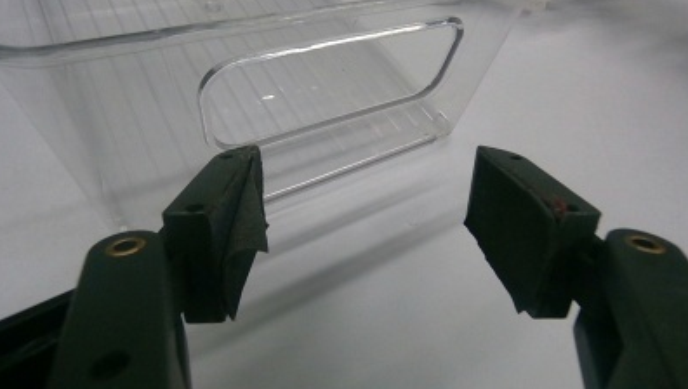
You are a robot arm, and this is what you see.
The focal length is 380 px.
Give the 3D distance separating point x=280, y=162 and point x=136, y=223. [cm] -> Roughly 5.8 cm.
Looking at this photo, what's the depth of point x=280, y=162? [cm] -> That's 15.8 cm.
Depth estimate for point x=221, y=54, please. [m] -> Close to 0.082 m.
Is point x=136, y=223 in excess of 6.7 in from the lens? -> No.
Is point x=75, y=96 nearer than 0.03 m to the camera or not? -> No.
